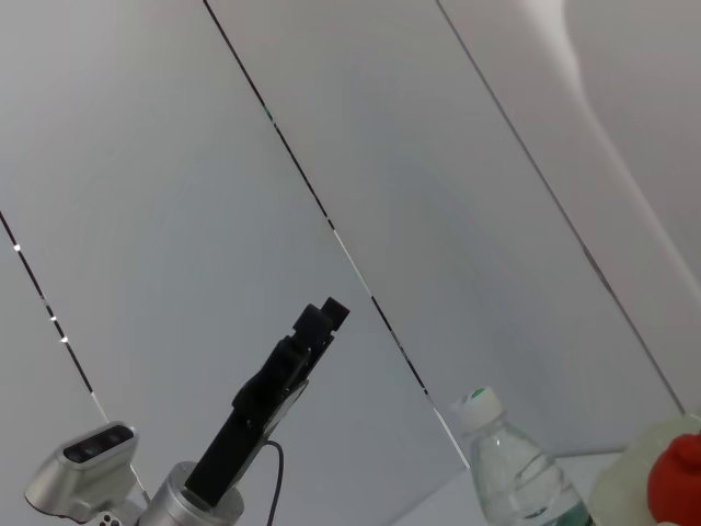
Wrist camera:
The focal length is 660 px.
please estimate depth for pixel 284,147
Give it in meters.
The camera is 1.028 meters from pixel 284,147.
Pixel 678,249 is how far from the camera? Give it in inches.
Around 22.7 inches.
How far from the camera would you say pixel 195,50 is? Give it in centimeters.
Maybe 100.6 centimeters.
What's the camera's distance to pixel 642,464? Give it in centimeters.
Estimated at 53.1 centimeters.
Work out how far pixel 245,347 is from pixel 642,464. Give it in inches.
It's about 21.7 inches.
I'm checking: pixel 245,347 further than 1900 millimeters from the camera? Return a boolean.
False
